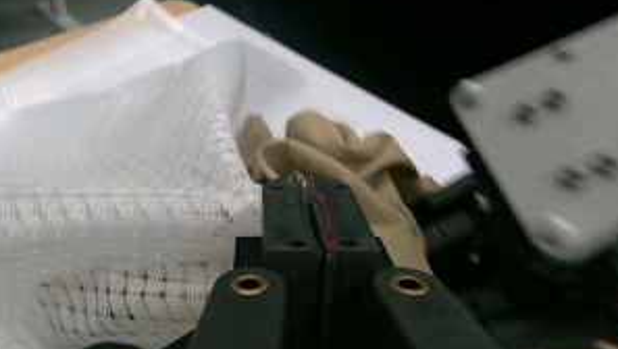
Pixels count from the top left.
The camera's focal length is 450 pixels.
depth to point (298, 300) = 77mm
more distant: point (302, 277) or point (533, 323) = point (533, 323)
point (348, 285) distance to camera = 79mm
dist point (533, 323) to point (298, 300) = 122mm
